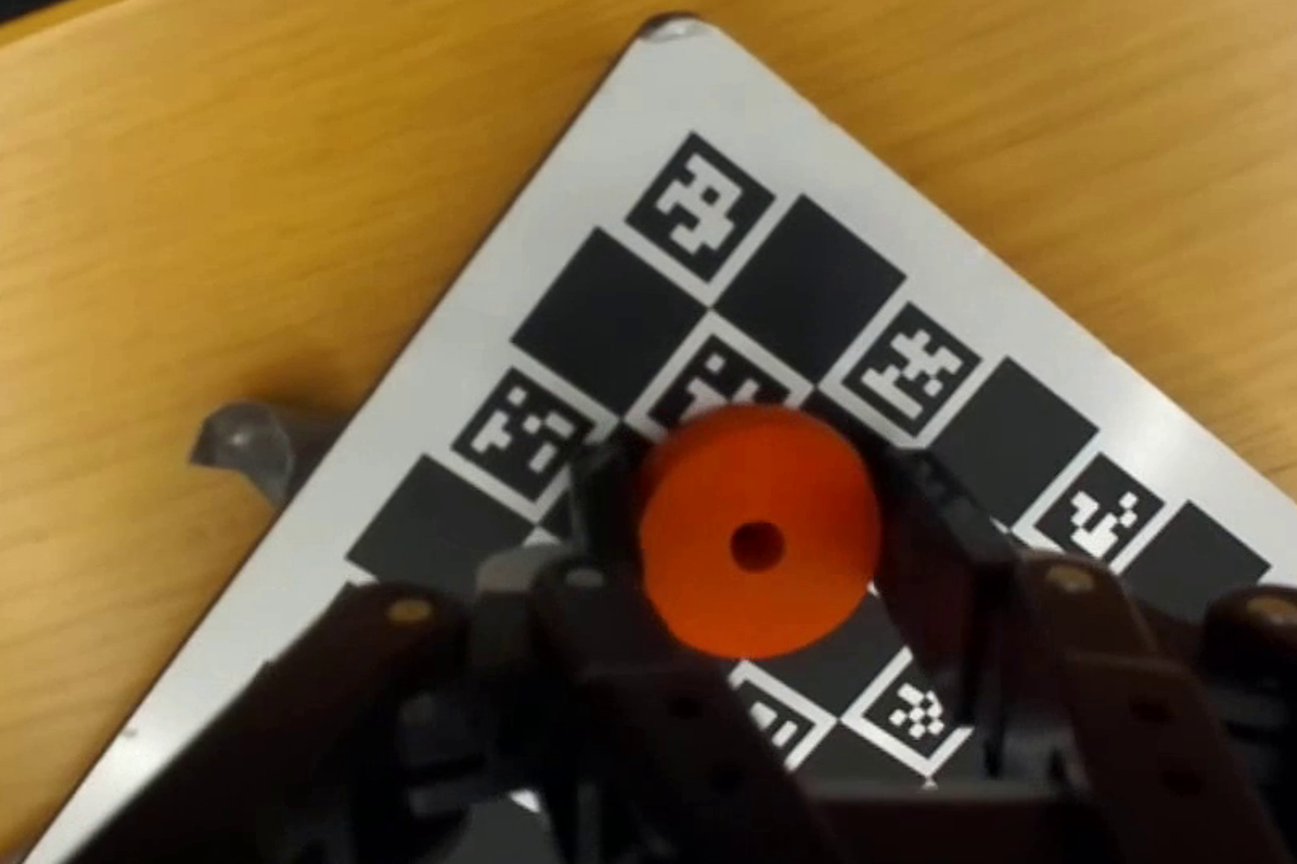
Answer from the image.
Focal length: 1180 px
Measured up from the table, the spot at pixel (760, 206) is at 0.019 m.
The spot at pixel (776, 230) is 0.018 m above the table.
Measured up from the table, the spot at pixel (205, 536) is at 0.000 m.
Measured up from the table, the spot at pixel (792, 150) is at 0.019 m.
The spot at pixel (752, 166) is 0.019 m above the table.
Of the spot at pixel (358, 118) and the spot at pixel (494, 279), the spot at pixel (494, 279) is higher.
